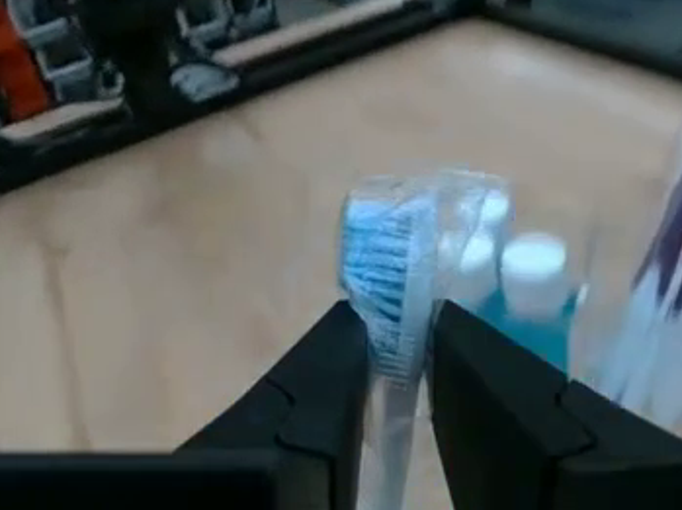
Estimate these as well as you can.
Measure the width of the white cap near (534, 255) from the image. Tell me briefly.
2.4 centimeters wide.
